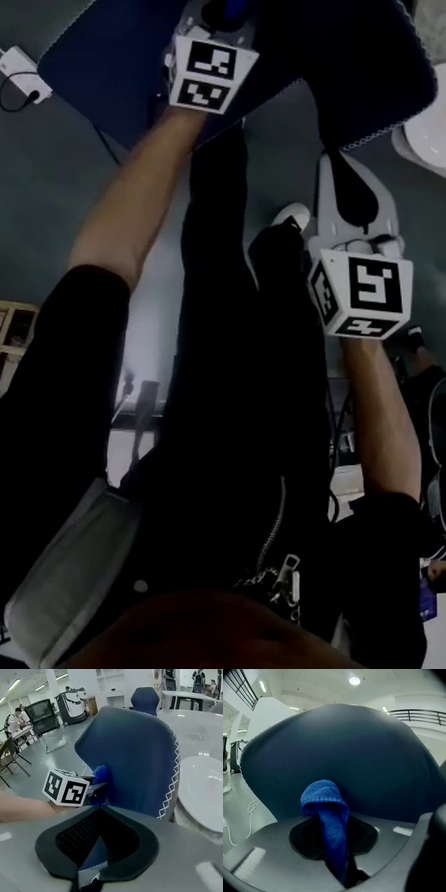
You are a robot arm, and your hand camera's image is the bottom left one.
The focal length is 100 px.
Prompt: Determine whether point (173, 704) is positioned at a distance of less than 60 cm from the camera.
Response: No.

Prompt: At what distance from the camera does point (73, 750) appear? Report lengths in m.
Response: 1.632 m.

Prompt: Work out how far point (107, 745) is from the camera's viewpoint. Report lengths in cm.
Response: 26.1 cm.

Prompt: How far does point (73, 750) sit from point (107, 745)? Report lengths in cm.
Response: 157.2 cm.

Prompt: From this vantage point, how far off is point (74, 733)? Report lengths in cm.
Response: 213.9 cm.

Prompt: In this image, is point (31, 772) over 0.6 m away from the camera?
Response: Yes.

